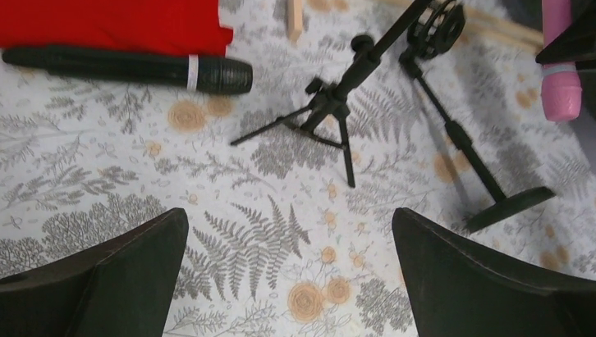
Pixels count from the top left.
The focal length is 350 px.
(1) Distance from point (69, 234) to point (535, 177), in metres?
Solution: 0.668
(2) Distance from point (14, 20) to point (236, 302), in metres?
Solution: 0.346
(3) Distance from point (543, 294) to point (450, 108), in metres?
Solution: 0.559
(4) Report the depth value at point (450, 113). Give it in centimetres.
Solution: 56.3
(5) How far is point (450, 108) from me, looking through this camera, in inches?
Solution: 22.3
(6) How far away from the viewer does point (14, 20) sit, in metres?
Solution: 0.334
